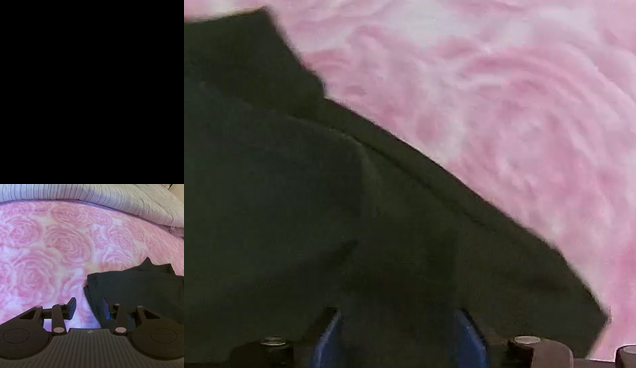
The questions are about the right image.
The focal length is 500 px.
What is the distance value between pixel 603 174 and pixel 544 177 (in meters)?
0.031

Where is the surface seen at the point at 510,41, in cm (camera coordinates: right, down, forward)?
(5.4, -7.7, 25.8)

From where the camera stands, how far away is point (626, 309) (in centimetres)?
21.5

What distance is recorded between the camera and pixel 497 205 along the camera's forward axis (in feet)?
0.759

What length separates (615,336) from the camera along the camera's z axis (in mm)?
211

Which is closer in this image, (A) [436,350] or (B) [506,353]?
(B) [506,353]

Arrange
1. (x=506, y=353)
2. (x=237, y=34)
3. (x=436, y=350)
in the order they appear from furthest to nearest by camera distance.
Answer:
(x=237, y=34) > (x=436, y=350) > (x=506, y=353)

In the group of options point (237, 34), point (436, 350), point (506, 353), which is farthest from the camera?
point (237, 34)

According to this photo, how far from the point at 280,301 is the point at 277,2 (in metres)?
0.179

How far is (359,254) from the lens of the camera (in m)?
0.188

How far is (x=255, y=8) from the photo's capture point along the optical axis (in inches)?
10.71

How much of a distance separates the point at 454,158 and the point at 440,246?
2.39 inches

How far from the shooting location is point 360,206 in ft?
0.630

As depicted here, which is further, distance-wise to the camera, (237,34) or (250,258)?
(237,34)

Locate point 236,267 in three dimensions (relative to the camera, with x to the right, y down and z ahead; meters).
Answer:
(-0.069, 0.033, 0.187)

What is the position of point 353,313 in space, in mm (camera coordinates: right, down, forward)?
(-21, 48, 181)

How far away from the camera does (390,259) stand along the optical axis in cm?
18.7

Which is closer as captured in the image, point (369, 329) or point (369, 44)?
point (369, 329)

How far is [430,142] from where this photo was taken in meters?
0.241

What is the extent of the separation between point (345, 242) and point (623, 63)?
0.600 feet

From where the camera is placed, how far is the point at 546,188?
234 millimetres

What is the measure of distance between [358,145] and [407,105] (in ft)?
0.186

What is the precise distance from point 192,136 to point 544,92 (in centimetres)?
17.8
